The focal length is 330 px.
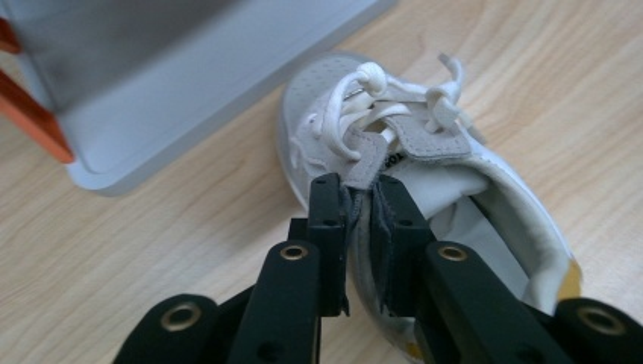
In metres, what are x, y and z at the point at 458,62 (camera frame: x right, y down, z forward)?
(0.079, -0.069, 0.188)

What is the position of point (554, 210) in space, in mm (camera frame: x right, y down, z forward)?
(112, 13, 158)

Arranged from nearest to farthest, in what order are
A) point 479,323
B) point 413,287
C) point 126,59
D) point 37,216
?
1. point 479,323
2. point 413,287
3. point 37,216
4. point 126,59

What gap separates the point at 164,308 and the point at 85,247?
0.16 m

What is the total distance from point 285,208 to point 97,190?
106 millimetres

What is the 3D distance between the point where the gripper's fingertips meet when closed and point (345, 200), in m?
0.01

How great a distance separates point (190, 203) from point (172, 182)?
0.02 meters

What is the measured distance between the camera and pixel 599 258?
5.82 inches

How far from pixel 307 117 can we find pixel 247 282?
0.09 metres

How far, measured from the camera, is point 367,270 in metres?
0.10

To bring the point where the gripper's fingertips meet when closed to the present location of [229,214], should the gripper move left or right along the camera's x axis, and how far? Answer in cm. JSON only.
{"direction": "left", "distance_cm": 5.9}

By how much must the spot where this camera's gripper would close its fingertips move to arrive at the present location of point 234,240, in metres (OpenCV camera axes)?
(-0.055, 0.023, 0.059)

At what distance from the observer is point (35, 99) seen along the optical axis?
20.9 cm

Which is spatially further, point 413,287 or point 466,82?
point 466,82

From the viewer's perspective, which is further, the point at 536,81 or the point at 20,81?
the point at 20,81

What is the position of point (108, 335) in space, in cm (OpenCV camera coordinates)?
(-10.7, 7.7, 16.3)

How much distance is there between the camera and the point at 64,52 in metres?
0.23

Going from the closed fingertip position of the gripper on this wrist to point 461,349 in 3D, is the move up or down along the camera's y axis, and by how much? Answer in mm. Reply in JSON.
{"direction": "down", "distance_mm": 20}

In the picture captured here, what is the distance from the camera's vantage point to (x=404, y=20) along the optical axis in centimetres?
21.0

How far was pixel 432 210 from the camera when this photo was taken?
0.11 metres

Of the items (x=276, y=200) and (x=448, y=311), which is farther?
(x=276, y=200)

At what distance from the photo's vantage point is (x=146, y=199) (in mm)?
188

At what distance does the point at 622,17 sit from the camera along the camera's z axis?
0.623ft

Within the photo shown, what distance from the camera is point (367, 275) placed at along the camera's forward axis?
0.320 feet

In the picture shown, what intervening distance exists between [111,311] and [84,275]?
2.7cm

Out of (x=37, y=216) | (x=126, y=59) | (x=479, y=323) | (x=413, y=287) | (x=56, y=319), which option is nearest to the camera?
(x=479, y=323)

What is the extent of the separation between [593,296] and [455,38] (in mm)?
154
